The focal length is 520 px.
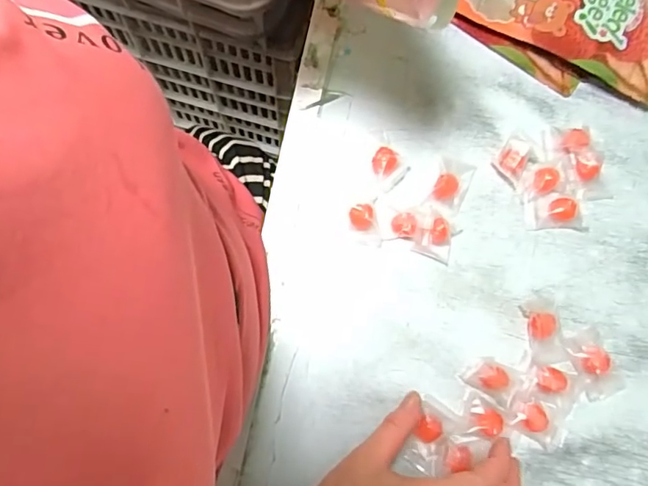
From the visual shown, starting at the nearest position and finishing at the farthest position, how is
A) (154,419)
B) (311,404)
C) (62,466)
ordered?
1. (62,466)
2. (154,419)
3. (311,404)

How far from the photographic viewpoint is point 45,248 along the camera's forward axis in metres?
0.186

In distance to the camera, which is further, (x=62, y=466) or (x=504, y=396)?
(x=504, y=396)

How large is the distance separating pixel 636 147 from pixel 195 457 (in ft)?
1.479

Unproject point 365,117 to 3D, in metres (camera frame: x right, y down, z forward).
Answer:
(0.037, -0.112, 0.466)

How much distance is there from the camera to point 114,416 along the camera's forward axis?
0.199 metres

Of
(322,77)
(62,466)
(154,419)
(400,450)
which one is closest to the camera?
(62,466)

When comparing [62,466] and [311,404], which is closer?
[62,466]

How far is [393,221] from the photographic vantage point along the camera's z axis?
440 millimetres

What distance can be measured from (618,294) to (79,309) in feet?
1.372

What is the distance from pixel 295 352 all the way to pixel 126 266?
22.6cm

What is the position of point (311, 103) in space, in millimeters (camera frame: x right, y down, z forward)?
(-11, -125, 465)

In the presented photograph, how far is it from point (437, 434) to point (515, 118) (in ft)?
0.925

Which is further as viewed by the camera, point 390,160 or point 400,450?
point 390,160

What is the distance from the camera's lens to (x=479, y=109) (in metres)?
0.470

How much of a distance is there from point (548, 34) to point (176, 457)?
1.495 feet

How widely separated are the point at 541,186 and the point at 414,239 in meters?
0.121

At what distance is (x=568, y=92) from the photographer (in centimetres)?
47.7

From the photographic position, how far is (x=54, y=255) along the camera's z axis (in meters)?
0.189

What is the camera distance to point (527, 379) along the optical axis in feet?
1.357

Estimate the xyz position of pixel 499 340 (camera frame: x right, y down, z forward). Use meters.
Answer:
(0.144, 0.080, 0.427)

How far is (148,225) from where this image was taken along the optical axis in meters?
0.230

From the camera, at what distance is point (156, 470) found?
8.21 inches
